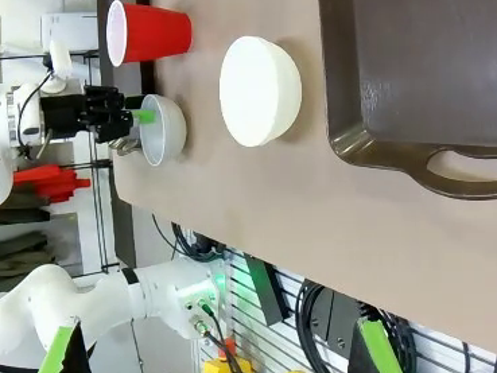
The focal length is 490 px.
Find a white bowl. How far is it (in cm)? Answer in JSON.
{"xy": [164, 138], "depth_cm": 73.7}
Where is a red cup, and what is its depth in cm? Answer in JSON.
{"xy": [143, 31], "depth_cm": 64.3}
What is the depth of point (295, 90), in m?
0.460
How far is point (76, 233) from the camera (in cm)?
460.1
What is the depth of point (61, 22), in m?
3.830
